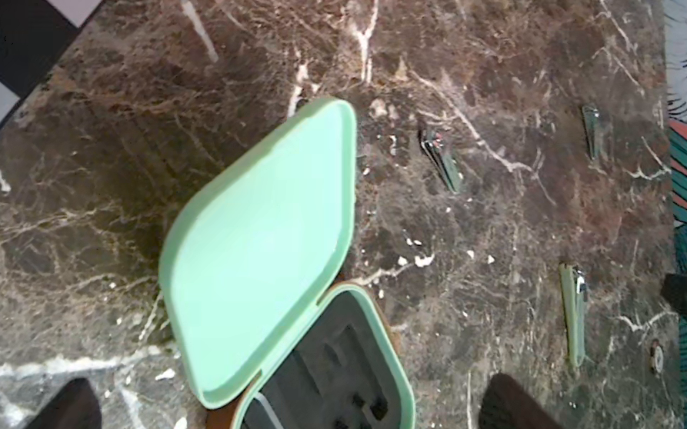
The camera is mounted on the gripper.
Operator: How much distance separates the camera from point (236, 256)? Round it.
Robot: About 19 centimeters.
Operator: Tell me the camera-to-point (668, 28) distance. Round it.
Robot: Estimated at 85 centimeters.
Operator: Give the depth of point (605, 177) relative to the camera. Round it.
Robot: The camera is 61 centimeters from point (605, 177).
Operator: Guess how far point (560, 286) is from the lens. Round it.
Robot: Roughly 52 centimeters from the viewpoint.
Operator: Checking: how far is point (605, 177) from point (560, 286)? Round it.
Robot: Just about 16 centimeters.
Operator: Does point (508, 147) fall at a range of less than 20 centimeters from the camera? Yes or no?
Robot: no
